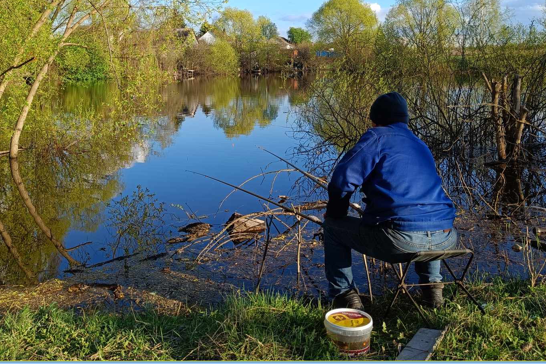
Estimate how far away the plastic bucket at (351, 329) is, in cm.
304.5
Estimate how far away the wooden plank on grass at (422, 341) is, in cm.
301.2
